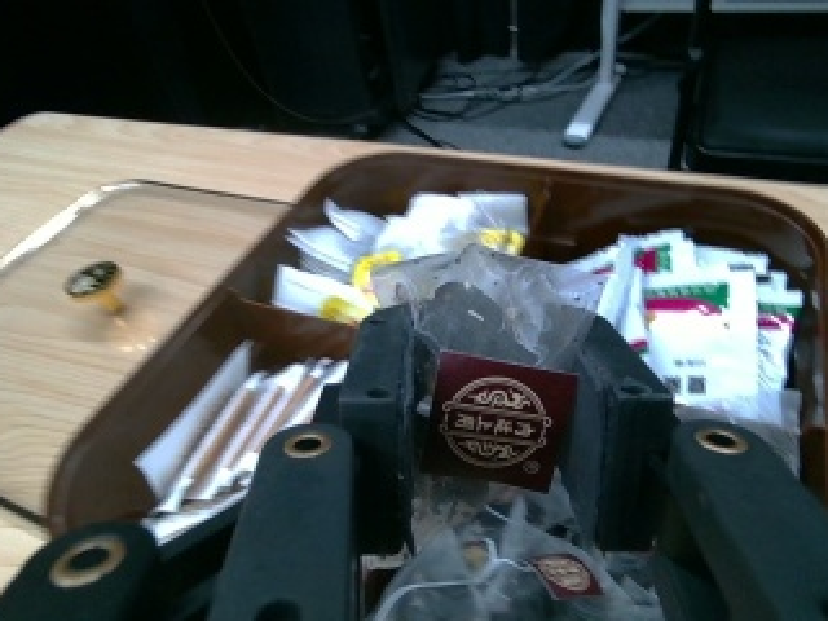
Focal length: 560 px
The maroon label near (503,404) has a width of 20 millimetres.
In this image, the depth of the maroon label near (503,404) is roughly 87 millimetres.
